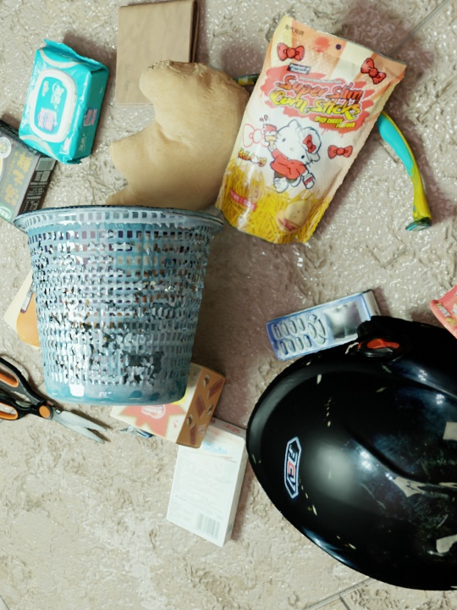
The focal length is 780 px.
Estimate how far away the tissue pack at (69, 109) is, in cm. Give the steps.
Endpoints: (72, 49), (48, 156)
True size ≈ 13.5 cm
Size in the image = √((72 − 48)² + (156 − 49)²) = 110 px
Depth = focal length × true size / size in the image = 780 × 13.5 / 110 = 95.7 cm
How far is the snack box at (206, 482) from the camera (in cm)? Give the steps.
Endpoints: (220, 419), (197, 535)
True size ≈ 14.7 cm
Size in the image = √((220 − 197)² + (535 − 419)²) = 118 px
Depth = focal length × true size / size in the image = 780 × 14.7 / 118 = 97.2 cm
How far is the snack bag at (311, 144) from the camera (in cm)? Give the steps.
Endpoints: (344, 38), (265, 239)
True size ≈ 21.6 cm
Size in the image = √((344 − 265)² + (239 − 38)²) = 216 px
Depth = focal length × true size / size in the image = 780 × 21.6 / 216 = 78.0 cm
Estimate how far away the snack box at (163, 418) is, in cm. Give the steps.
Endpoints: (112, 407), (201, 442)
True size ≈ 11.4 cm
Size in the image = √((201 − 112)² + (442 − 407)²) = 96 px
Depth = focal length × true size / size in the image = 780 × 11.4 / 96 = 92.6 cm
